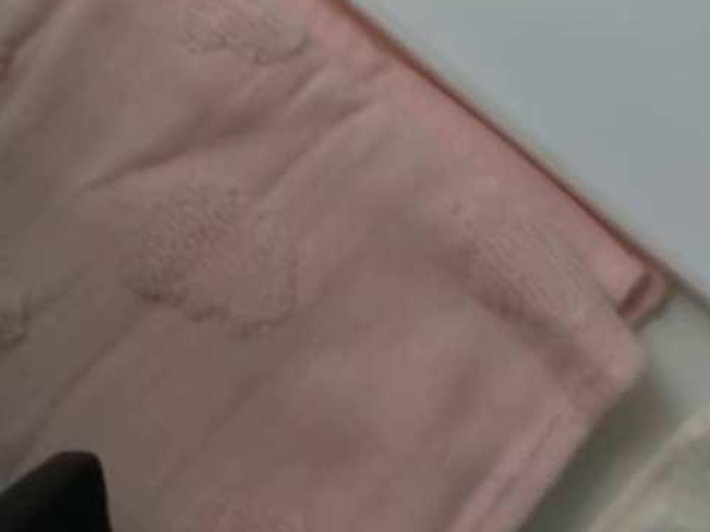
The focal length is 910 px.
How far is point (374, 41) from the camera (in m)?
0.207
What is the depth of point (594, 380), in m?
0.187
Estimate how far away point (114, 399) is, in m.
0.182
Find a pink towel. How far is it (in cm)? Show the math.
Pixel: (331, 357)
Opposite edges: (56, 449), (345, 66)
Size in pixels = √((345 − 56)² + (449 − 66)²) = 480 px
Real size ≈ 9.8 cm
Depth = focal length × real size / size in pixels = 910 × 9.8 / 480 = 18.6 cm
